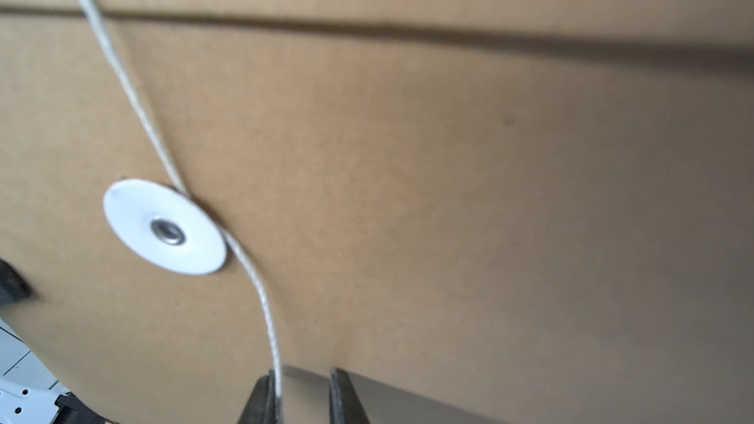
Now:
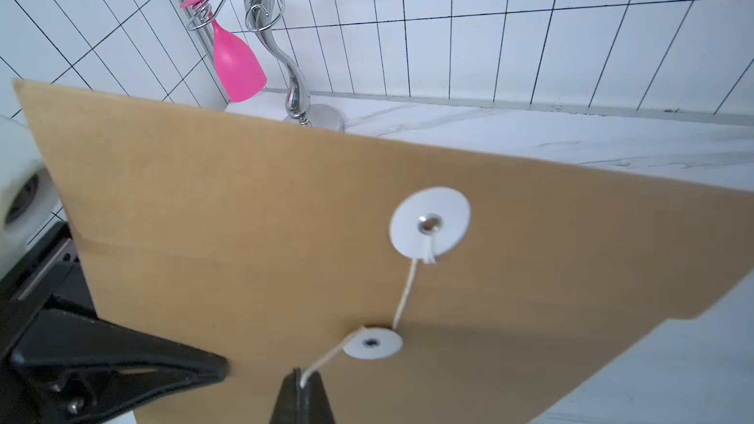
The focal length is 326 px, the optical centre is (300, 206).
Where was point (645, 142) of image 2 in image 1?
out of view
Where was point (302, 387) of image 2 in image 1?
on the gripper
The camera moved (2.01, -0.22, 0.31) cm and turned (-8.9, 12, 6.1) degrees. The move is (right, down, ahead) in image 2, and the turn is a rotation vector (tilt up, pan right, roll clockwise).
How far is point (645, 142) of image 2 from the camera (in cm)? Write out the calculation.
Same point in image 1: out of view, so can't triangulate
Depth ≈ 45.2 cm
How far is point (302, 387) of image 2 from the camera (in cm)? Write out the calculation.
Same point in image 1: it moves with the camera, so can't triangulate
Depth ≈ 8.6 cm
